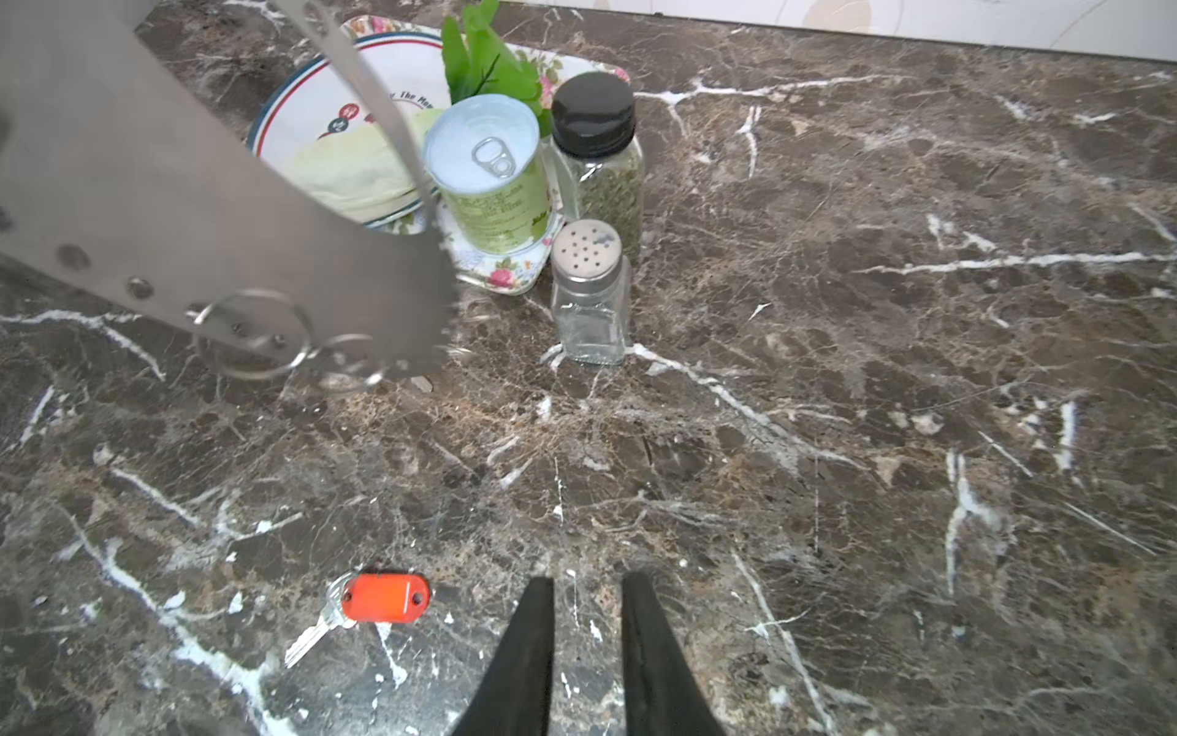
A ruler laid along the red-orange key would read about 4.9 centimetres.
